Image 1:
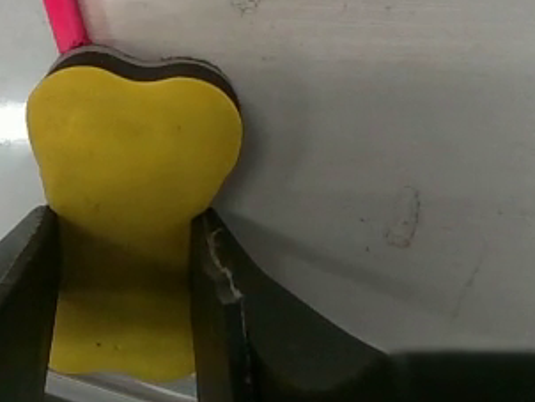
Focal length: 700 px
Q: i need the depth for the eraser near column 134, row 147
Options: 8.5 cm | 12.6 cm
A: 12.6 cm
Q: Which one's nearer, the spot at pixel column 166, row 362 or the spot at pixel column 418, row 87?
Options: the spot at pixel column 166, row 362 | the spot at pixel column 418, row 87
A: the spot at pixel column 418, row 87
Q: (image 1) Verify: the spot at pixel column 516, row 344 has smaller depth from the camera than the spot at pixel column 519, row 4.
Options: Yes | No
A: No
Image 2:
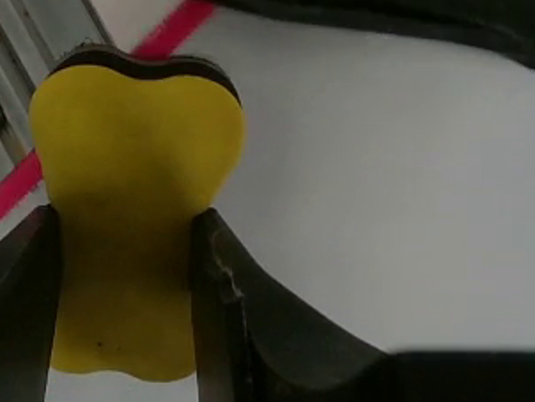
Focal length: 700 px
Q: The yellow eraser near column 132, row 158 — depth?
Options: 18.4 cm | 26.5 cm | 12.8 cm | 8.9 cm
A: 12.8 cm
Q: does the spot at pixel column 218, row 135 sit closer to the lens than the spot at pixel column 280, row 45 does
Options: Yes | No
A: Yes
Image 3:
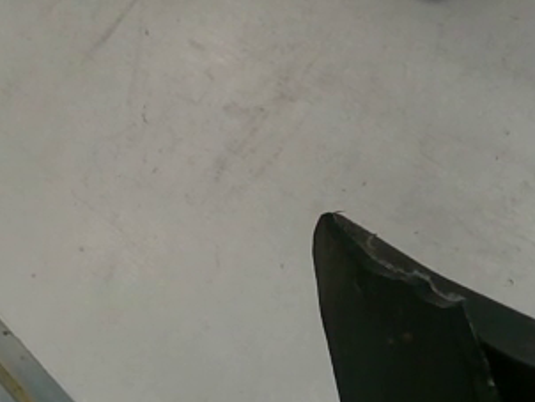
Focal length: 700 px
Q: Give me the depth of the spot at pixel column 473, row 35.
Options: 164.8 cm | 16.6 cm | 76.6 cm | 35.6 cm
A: 35.6 cm
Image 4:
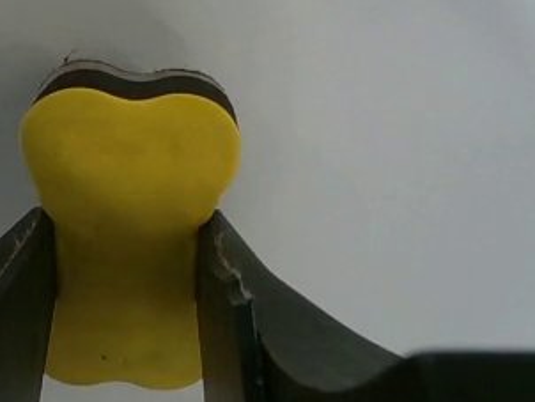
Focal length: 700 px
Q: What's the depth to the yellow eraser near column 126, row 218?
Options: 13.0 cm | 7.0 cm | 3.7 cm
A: 13.0 cm
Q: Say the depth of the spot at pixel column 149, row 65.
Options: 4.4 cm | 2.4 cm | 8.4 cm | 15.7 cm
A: 15.7 cm
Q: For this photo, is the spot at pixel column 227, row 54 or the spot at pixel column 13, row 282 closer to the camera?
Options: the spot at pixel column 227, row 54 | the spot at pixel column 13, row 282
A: the spot at pixel column 13, row 282
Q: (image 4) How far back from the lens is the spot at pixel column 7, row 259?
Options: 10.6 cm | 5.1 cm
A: 10.6 cm
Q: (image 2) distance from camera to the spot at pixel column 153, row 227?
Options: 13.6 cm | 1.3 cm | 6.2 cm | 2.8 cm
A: 13.6 cm
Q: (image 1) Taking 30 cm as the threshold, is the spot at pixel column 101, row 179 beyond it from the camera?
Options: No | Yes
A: No
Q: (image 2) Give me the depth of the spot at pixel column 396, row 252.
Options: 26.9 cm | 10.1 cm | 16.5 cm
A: 26.9 cm
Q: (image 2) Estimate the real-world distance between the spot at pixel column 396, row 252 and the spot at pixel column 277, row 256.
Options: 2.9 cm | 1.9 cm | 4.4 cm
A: 4.4 cm
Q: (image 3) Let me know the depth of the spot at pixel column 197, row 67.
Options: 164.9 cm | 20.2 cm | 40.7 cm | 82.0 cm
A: 40.7 cm
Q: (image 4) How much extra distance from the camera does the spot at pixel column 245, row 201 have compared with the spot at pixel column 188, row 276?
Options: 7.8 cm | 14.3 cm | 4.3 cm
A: 4.3 cm
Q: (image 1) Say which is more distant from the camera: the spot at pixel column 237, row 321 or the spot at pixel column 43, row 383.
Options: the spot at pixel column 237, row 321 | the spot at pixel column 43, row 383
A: the spot at pixel column 43, row 383
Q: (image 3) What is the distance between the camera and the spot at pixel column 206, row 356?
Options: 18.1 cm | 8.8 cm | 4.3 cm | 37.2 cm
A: 37.2 cm
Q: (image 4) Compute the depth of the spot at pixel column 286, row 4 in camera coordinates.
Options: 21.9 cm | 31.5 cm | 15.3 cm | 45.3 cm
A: 15.3 cm
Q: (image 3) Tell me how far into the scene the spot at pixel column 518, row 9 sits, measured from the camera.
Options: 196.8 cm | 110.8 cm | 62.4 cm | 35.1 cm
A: 35.1 cm
